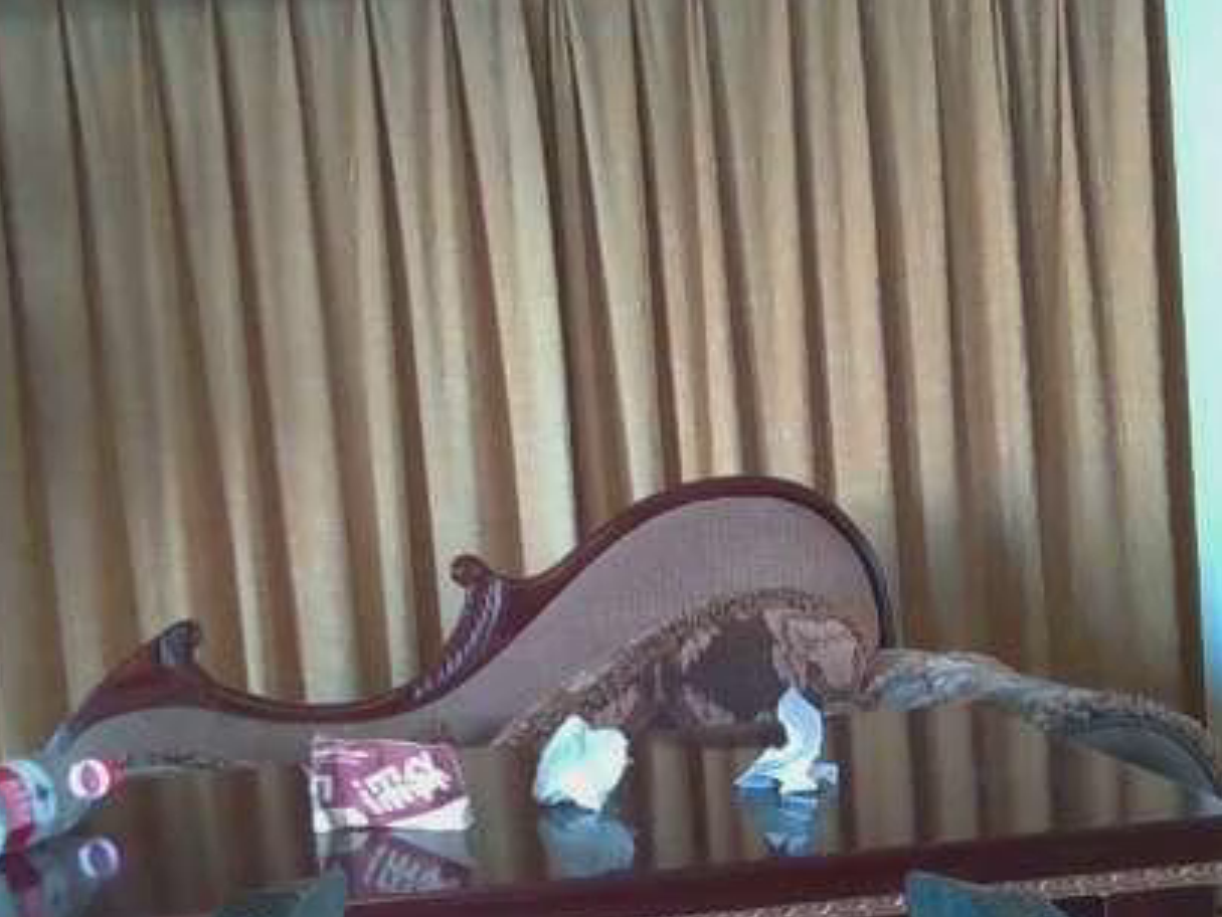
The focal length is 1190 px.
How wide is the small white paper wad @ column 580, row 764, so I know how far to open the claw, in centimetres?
Around 6.0 centimetres across.
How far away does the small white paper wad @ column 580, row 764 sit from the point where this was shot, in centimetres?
Somewhere near 84.0 centimetres.
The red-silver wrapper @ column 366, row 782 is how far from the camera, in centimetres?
82.1 centimetres or so.
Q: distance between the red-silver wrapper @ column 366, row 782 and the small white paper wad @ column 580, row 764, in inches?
Around 5.9 inches.
